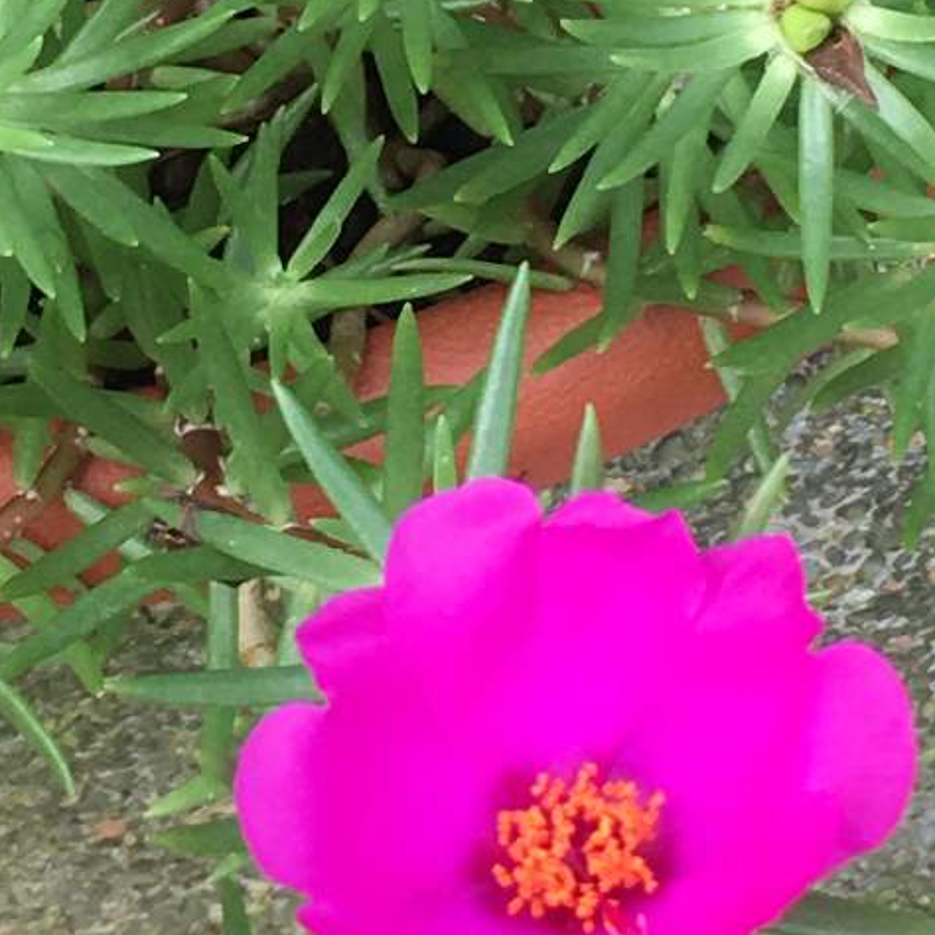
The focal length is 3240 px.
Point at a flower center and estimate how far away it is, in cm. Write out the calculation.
Pixel: (576, 847)
Endpoints: (509, 890), (663, 793)
Apparent size = √((663 − 509)² + (890 − 793)²) = 182 px
Physical size ≈ 1.1 cm
Distance from the camera = focal length × physical size / apparent size = 3240 × 1.1 / 182 = 19.6 cm
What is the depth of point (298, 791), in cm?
19.2
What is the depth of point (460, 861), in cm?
20.1
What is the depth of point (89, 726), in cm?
30.6
